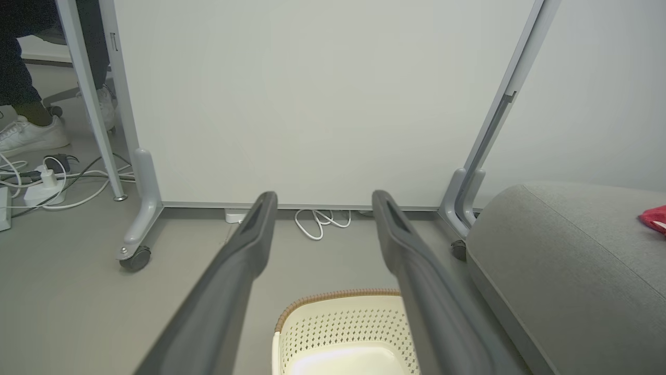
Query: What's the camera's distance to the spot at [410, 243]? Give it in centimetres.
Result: Roughly 7.3 centimetres
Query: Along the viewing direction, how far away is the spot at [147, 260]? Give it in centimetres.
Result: Roughly 63.8 centimetres
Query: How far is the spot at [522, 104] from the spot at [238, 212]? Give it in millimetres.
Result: Roughly 934 millimetres
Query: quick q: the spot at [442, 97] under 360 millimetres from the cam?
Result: No
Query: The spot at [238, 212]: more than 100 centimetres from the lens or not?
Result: No
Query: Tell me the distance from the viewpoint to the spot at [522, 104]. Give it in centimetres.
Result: Roughly 75.3 centimetres
